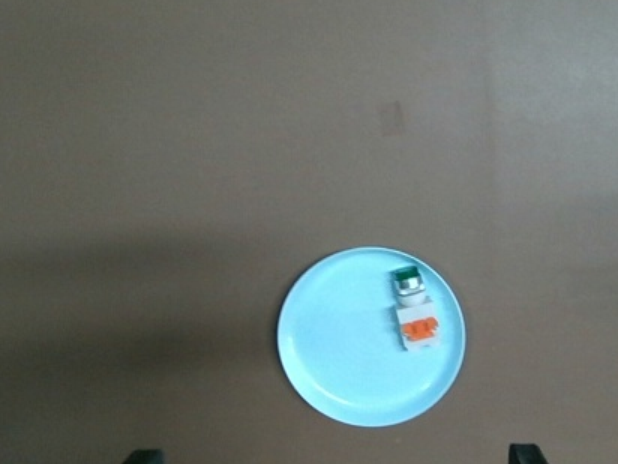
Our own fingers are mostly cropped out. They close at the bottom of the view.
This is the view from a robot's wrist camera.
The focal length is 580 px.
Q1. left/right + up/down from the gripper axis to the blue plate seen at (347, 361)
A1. 0.8 inches left and 3.9 inches down

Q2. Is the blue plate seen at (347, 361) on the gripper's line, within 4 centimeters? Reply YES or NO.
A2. NO

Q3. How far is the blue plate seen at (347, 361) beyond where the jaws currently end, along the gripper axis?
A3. 16.5 inches

